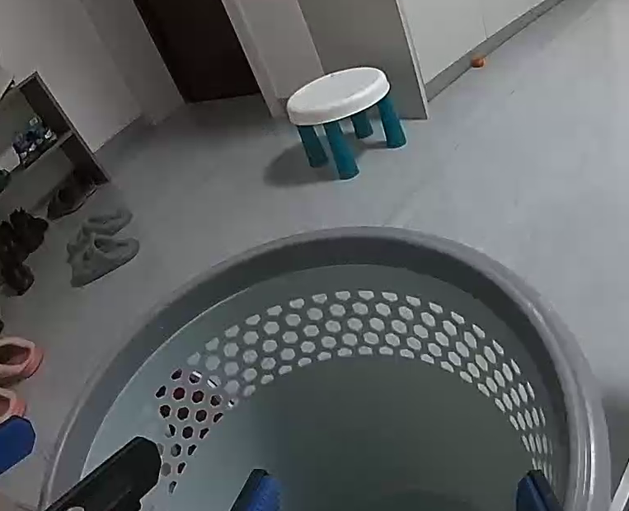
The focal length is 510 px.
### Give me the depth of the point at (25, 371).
Roughly 46.6 inches

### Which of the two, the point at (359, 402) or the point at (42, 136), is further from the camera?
The point at (42, 136)

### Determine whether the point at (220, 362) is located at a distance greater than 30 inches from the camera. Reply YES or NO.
NO

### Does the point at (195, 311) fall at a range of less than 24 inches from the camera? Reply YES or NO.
YES

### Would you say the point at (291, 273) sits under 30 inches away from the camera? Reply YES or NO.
YES

